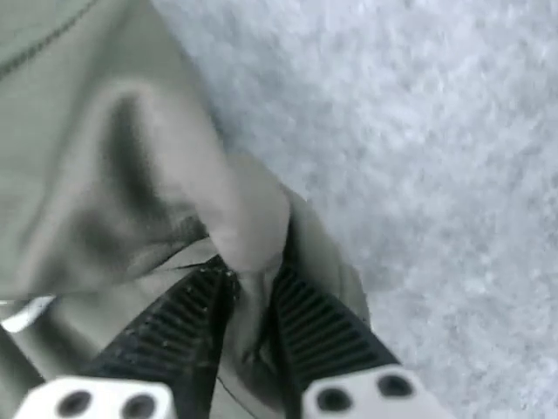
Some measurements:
Operator: Out of the spot at pixel (x=224, y=238) and the spot at pixel (x=357, y=195), which is closer in? Reply in plain English.
Robot: In this photo, of the spot at pixel (x=224, y=238) and the spot at pixel (x=357, y=195), the one closer to the camera is the spot at pixel (x=224, y=238).
Operator: From this vantage point, how far off is the spot at pixel (x=145, y=30)? Reply in plain English.
Robot: The distance from the camera to the spot at pixel (x=145, y=30) is 114 mm.
Operator: does the spot at pixel (x=118, y=99) exceed 56 mm in distance from the camera
Yes or no?
Robot: yes
Operator: Does the spot at pixel (x=355, y=343) lie farther from the camera than the spot at pixel (x=346, y=229)? Yes or no?
Robot: no
